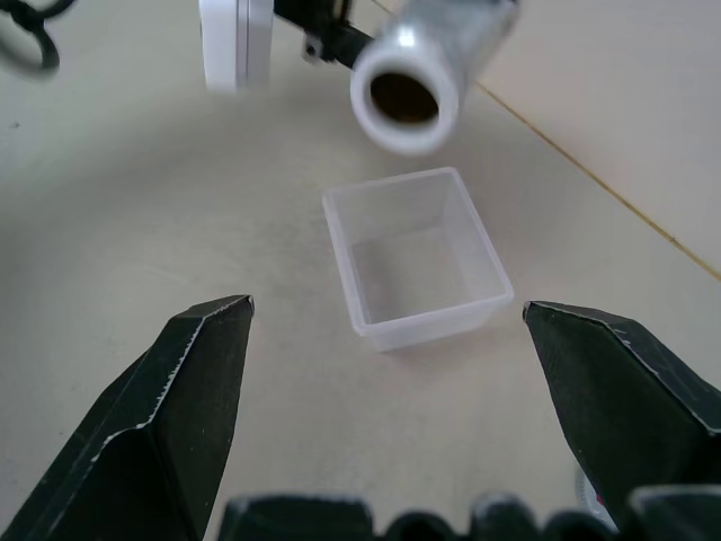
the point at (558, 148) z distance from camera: 30.4 centimeters
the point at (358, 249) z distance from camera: 26.3 centimeters
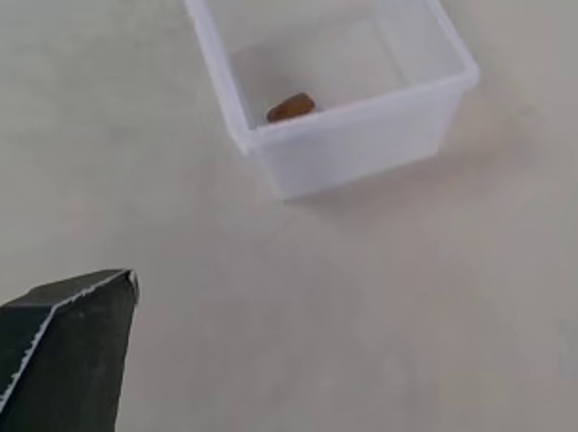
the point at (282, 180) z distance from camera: 25.5 centimeters
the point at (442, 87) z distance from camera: 24.0 centimeters
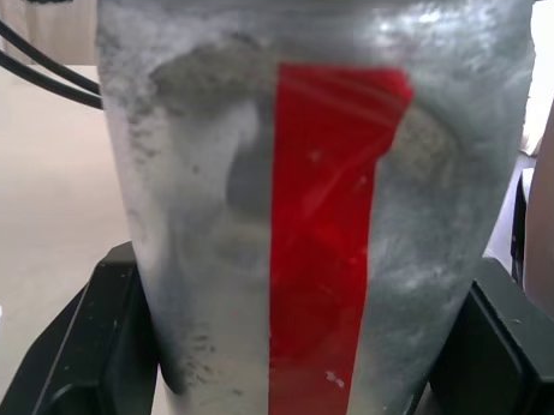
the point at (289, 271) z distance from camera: 5.7 centimeters
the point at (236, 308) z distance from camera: 6.0 centimeters
